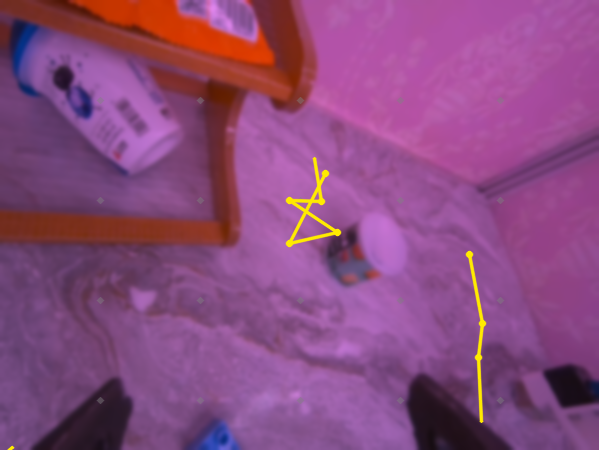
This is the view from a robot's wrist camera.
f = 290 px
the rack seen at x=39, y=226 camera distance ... 19 centimetres
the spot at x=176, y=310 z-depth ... 24 centimetres
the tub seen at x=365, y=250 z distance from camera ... 31 centimetres
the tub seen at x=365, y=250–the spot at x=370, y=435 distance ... 18 centimetres
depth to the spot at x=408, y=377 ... 37 centimetres
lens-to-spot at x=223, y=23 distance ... 16 centimetres
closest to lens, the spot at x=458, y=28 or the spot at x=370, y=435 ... the spot at x=370, y=435
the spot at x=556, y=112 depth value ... 60 centimetres
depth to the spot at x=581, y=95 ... 57 centimetres
